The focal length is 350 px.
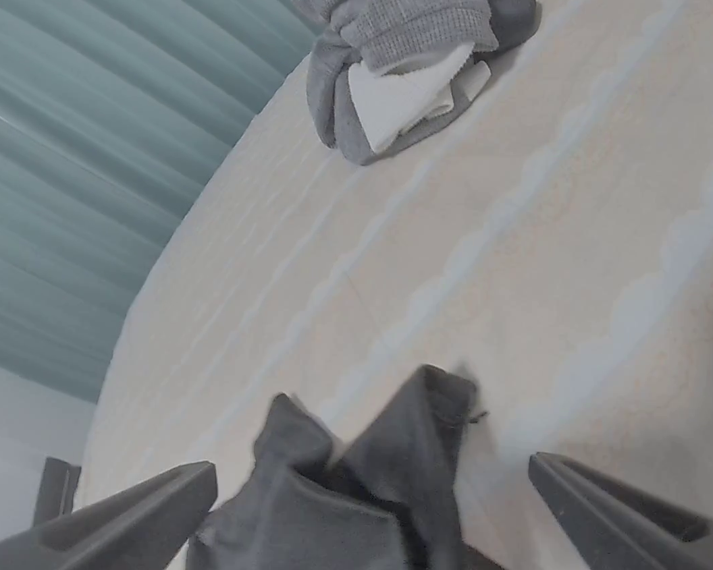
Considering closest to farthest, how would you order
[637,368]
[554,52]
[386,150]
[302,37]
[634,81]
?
[637,368] < [634,81] < [554,52] < [386,150] < [302,37]

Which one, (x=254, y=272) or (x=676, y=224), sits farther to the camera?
(x=254, y=272)

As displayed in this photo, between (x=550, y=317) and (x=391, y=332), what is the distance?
7.9cm

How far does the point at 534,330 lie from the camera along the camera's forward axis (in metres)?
0.121

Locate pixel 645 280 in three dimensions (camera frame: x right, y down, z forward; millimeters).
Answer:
(98, -2, 97)

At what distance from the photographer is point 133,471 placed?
1.420ft

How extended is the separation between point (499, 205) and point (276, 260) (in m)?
0.224

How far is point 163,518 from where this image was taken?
6.5 cm

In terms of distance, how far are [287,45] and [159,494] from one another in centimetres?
151.0

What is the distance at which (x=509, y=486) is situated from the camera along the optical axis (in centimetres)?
10.3

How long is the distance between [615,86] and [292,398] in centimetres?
25.1

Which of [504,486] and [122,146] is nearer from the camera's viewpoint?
[504,486]

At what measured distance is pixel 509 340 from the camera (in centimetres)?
12.7

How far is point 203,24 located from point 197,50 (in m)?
0.100

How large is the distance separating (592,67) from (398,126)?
126 millimetres

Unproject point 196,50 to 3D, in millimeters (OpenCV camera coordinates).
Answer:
(-608, -889, 1111)

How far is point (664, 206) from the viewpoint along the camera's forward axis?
0.328 ft

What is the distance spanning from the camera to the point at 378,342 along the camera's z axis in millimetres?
179

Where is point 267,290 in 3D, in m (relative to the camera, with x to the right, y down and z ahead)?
(-0.081, 0.005, 0.313)

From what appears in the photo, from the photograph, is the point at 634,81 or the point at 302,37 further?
the point at 302,37

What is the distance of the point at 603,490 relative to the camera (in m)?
0.060

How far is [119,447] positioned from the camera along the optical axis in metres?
0.554

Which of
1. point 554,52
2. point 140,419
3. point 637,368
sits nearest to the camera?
point 637,368
